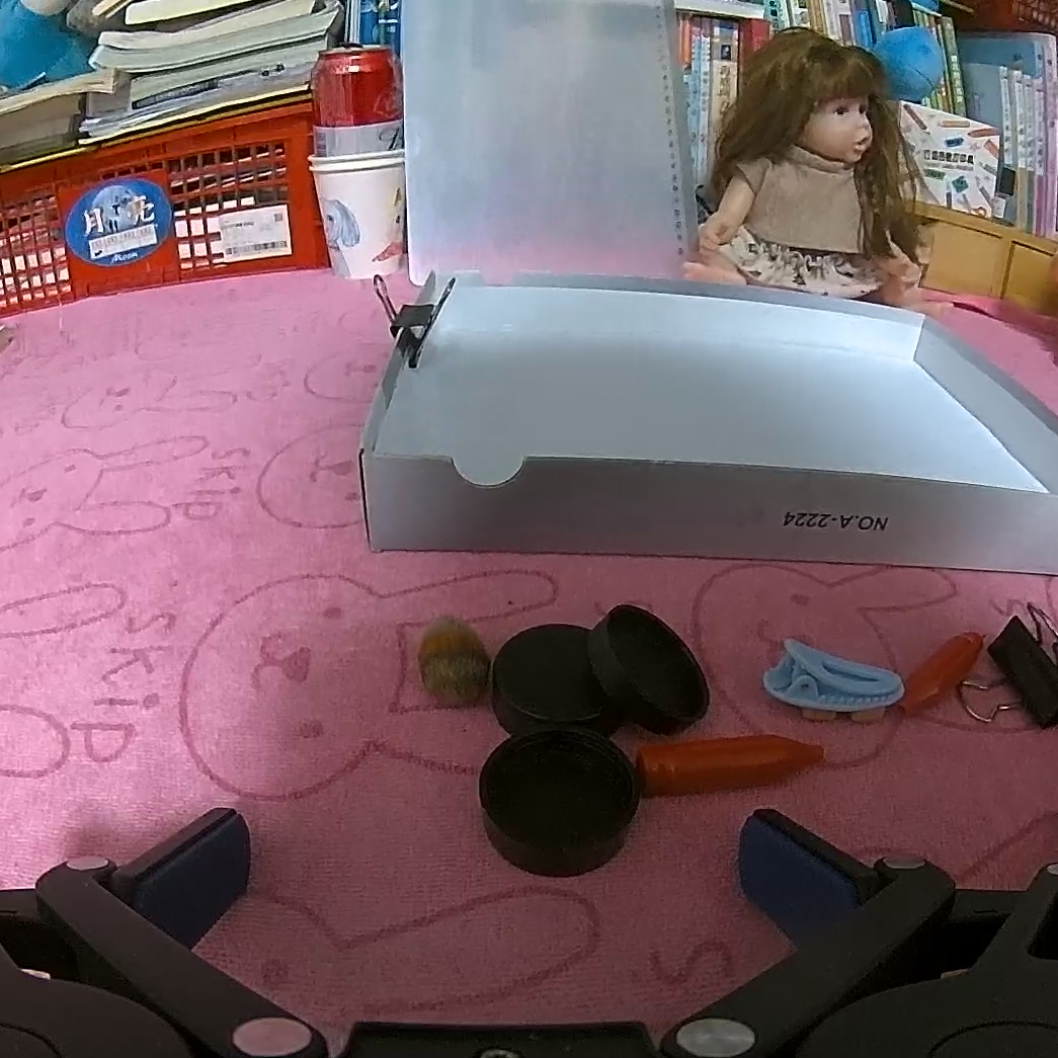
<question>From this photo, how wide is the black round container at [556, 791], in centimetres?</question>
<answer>3.2 centimetres.</answer>
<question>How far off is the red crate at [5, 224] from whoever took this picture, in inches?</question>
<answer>19.6 inches.</answer>
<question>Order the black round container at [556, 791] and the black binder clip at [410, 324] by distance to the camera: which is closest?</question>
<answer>The black round container.</answer>
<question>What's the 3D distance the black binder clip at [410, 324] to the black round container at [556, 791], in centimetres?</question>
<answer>22.7 centimetres.</answer>
